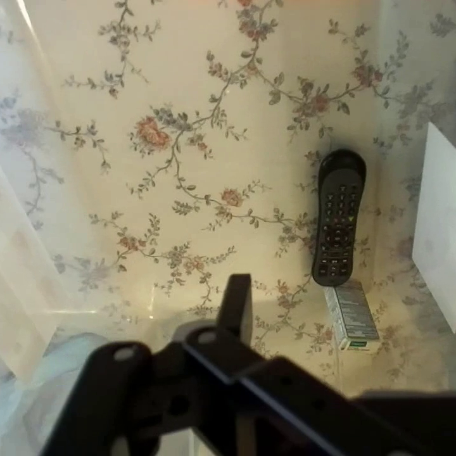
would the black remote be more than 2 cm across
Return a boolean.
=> true
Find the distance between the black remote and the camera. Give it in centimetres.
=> approximately 48.8 cm
